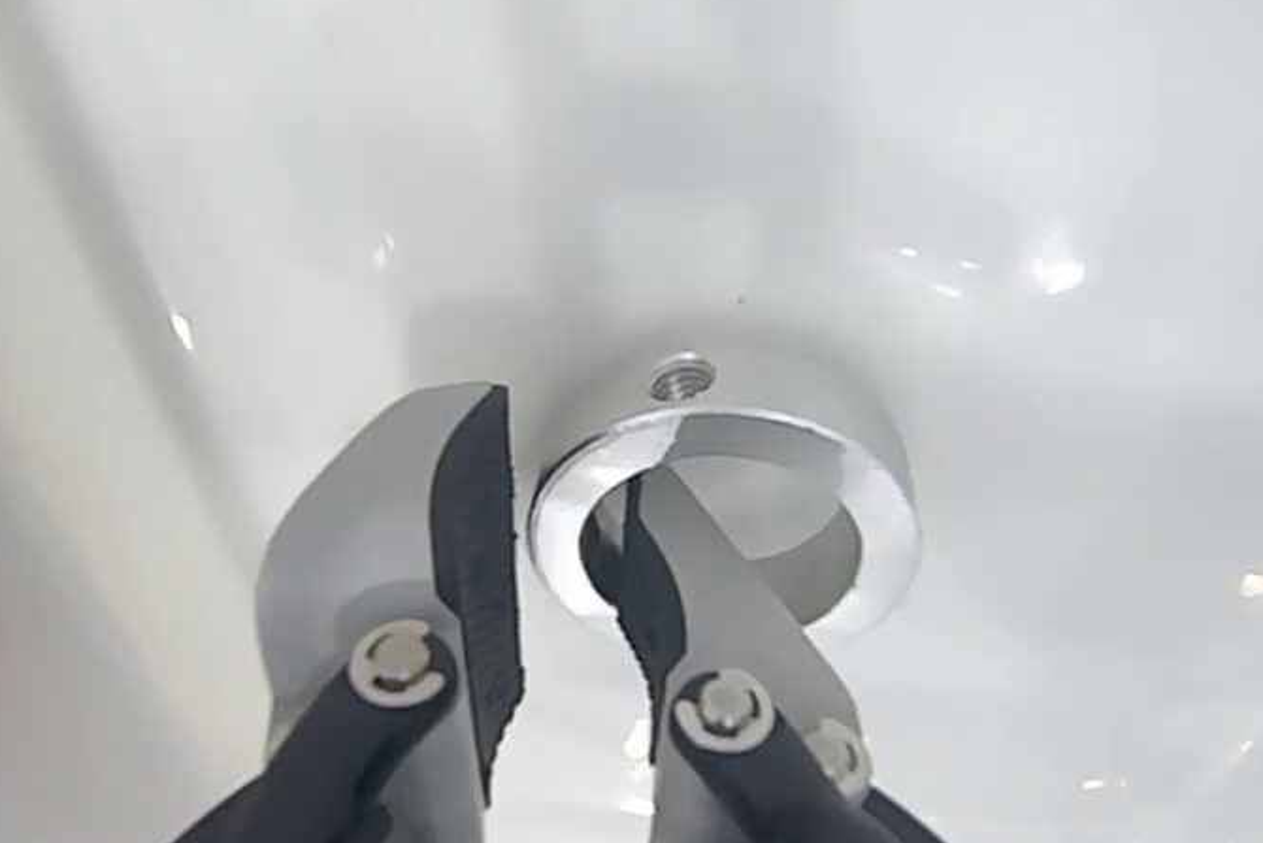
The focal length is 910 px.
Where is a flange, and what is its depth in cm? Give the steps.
Location: (794, 459)
Edges: (546, 466), (911, 495)
Size in the image = sqrt((911 - 546)^2 + (495 - 466)^2) = 366 px
Physical size: about 4.7 cm
Distance = focal length * physical size / size in the image = 910 * 4.7 / 366 = 11.7 cm
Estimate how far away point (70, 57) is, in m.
0.101
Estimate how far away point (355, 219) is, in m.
0.110
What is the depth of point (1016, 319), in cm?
10.6
